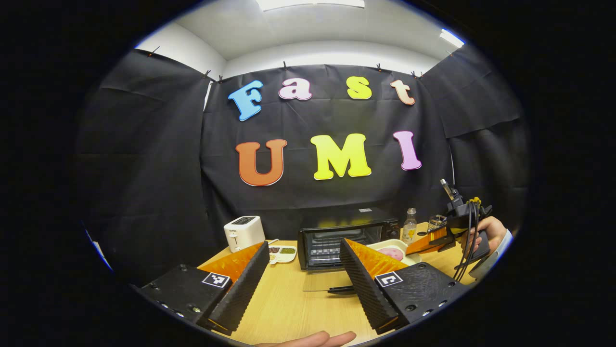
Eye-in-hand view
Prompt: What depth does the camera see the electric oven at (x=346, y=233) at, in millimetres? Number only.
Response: 591

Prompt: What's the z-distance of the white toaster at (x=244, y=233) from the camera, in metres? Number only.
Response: 0.55

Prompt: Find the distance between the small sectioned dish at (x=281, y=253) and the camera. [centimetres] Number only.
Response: 56

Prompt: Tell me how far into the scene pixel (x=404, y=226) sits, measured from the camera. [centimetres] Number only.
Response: 49

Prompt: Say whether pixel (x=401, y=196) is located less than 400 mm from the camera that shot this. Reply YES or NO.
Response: NO

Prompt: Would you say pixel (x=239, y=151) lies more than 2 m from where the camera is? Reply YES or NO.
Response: NO

